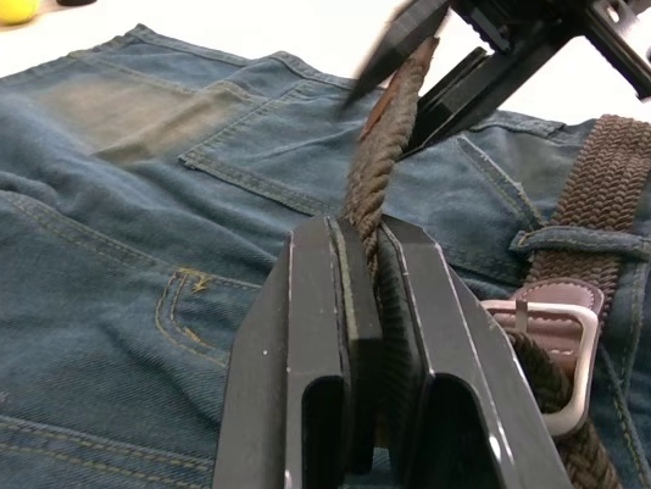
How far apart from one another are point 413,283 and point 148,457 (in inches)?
5.26

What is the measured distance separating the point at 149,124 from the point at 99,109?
2.16 inches

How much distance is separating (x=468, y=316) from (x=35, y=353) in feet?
0.611

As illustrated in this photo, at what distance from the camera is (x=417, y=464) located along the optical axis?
0.065m

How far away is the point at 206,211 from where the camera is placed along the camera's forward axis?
25.3 cm

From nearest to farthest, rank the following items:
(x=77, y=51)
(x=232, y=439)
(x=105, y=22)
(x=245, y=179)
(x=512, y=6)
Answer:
1. (x=232, y=439)
2. (x=512, y=6)
3. (x=245, y=179)
4. (x=77, y=51)
5. (x=105, y=22)

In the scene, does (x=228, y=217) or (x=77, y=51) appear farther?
(x=77, y=51)

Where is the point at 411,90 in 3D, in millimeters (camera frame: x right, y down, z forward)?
(20, -36, 111)

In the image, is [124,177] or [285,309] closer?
[285,309]

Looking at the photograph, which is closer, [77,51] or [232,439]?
[232,439]

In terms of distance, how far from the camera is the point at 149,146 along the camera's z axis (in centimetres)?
31.0

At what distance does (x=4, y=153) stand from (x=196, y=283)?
0.180 m

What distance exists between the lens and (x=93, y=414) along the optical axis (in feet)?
0.562

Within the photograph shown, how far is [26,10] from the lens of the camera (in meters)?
0.520

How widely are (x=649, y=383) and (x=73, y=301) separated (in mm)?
234

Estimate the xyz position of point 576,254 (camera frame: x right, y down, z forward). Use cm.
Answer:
(10.9, 0.4, 20.8)

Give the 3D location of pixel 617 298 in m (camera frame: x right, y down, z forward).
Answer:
(0.116, 0.021, 0.191)

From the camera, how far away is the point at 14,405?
173 millimetres

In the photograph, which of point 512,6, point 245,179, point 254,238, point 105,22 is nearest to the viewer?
point 512,6

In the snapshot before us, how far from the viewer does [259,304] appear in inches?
2.67

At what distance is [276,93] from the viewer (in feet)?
1.222

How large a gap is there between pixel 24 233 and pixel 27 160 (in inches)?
3.05

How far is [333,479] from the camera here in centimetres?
6.4
